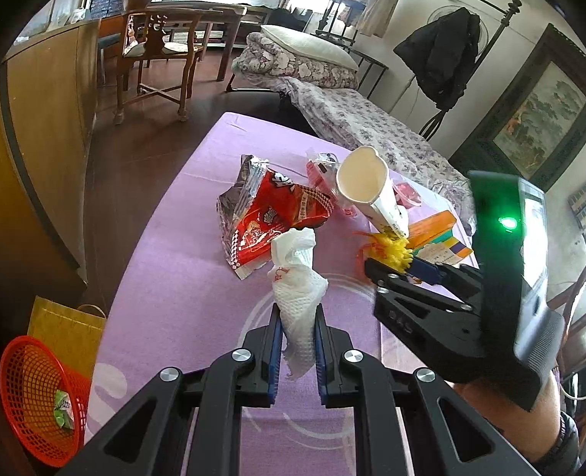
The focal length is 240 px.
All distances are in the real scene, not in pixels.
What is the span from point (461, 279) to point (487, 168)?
142.1 centimetres

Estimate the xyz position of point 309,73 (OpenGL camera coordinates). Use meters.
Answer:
(0.090, 0.997, -1.168)

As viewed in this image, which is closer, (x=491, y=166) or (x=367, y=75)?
(x=491, y=166)

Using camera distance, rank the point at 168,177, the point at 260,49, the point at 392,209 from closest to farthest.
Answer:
the point at 392,209 < the point at 168,177 < the point at 260,49

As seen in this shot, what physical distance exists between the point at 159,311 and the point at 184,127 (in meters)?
1.267

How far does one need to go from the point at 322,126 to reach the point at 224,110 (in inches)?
29.58

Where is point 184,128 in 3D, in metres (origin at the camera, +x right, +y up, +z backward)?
(-0.587, 0.603, -1.090)

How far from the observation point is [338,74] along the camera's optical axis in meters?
1.304

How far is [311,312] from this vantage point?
102 mm

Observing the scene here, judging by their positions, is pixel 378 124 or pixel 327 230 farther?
pixel 378 124

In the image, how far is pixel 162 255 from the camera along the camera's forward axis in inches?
6.57

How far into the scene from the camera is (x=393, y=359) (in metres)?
0.176

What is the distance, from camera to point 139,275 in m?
0.150

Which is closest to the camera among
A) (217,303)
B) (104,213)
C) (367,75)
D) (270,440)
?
(270,440)

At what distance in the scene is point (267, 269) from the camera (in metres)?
0.192

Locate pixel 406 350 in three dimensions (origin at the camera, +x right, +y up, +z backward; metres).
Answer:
(0.106, -0.105, -0.184)

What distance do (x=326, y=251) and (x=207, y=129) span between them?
3.987 ft

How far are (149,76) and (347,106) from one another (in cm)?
176.0

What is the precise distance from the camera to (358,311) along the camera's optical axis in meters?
0.195

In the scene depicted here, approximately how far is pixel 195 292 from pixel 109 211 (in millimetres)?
817

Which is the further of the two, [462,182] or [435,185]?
[462,182]

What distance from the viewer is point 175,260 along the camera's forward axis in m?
0.168

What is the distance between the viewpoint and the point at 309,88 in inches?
40.04
